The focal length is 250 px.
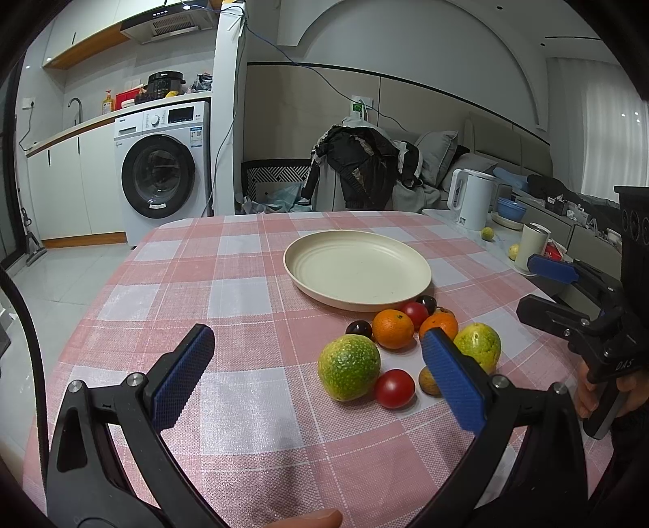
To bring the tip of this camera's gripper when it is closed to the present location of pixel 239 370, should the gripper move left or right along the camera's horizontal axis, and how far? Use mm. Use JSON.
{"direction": "left", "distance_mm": 69}

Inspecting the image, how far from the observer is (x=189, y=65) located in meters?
1.415

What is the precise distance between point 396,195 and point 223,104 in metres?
1.081

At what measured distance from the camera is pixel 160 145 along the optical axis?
1108 millimetres

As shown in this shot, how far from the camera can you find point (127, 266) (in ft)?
1.078

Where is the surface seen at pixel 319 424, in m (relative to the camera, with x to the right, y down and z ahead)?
(0.001, 0.125, 0.154)

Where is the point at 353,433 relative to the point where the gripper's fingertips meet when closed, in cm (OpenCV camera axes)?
(2.6, 9.5, 1.6)

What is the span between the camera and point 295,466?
12.2cm

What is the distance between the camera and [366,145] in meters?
1.142

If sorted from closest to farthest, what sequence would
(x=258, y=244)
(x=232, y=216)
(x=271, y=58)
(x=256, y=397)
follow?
(x=256, y=397)
(x=258, y=244)
(x=232, y=216)
(x=271, y=58)

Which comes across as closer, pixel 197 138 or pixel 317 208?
pixel 197 138

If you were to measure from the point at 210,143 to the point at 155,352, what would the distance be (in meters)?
1.341

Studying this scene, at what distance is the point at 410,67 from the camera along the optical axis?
1649 millimetres

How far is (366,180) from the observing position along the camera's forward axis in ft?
3.657

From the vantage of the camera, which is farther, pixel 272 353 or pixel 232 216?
pixel 232 216

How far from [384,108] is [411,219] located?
169.6 cm

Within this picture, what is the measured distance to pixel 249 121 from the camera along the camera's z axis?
1.691 m

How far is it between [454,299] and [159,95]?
1914 mm

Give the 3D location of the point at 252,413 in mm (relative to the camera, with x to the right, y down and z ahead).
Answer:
(-50, 120, 158)

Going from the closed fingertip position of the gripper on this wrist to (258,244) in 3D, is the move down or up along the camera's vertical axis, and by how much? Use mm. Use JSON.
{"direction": "up", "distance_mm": 54}

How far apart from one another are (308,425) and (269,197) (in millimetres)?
1913

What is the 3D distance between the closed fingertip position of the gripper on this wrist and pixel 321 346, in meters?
0.112

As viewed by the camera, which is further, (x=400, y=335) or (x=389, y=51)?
(x=389, y=51)

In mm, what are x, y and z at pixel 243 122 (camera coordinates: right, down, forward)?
(-568, -999, 1644)

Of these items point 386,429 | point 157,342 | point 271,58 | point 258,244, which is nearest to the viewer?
point 386,429

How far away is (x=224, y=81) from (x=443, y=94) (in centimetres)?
192.2

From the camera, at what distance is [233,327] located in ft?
0.798
